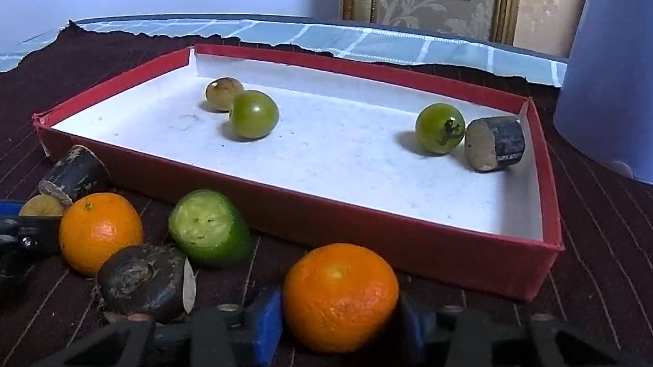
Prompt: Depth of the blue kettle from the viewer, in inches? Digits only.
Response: 9.8

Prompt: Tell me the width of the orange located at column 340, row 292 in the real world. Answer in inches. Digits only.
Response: 1.5

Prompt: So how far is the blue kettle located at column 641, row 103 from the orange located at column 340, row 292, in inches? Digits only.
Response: 11.0

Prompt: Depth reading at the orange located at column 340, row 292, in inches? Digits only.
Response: 4.9

